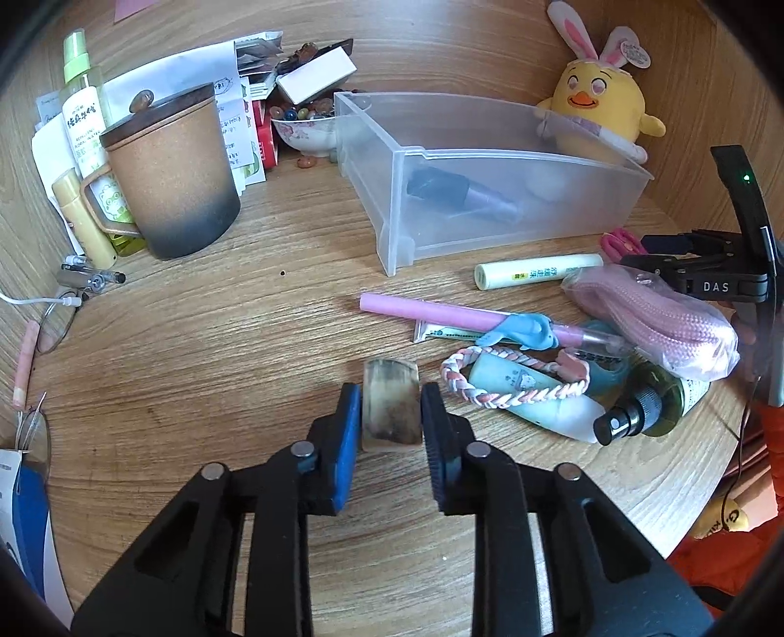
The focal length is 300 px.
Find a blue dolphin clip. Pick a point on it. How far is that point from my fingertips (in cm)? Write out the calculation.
Where the fingertips would meet: pixel (392, 395), depth ≈ 13.1 cm
Blue dolphin clip: pixel (522, 333), depth ≈ 12.8 cm
Forward = object depth − fingertip depth = 12.8 − 13.1 = -0.3 cm
Right of the fingertips ≈ 5.9 cm
Down from the fingertips ≈ -2.7 cm
Total distance = √(forward² + right² + down²) = √((-0.3)² + 5.9² + (-2.7)²) = 6.5 cm
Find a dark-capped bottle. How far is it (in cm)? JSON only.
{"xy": [461, 194], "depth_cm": 14.7}
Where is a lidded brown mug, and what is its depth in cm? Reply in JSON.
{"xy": [172, 177], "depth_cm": 13.5}
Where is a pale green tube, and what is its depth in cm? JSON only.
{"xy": [500, 376], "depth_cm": 12.4}
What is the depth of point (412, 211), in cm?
14.6
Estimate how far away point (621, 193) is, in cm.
18.4
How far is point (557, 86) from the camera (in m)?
0.30
